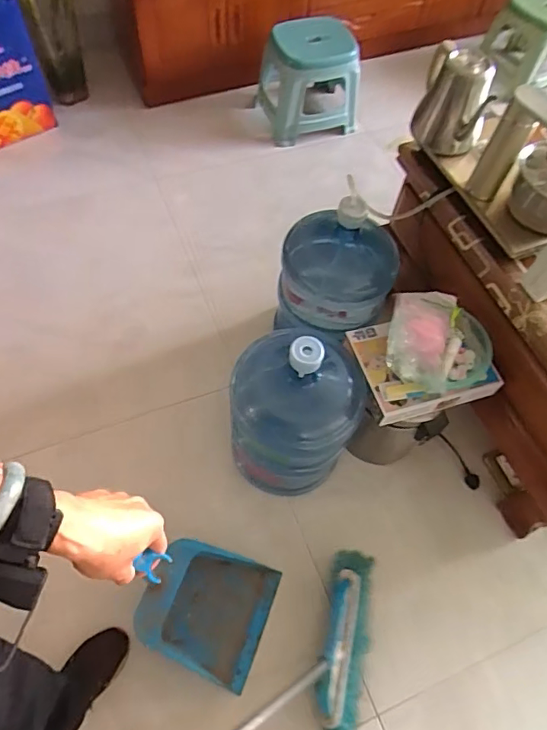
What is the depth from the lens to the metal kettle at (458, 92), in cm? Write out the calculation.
Edges: (474, 50), (437, 156)
True span across the view ~ 21.2 cm
Apparent span = sqrt((474 - 437)**2 + (156 - 50)**2) = 112 px
Focal length ~ 520 px
Depth = focal length * true span / apparent span = 520 * 21.2 / 112 = 98.4 cm
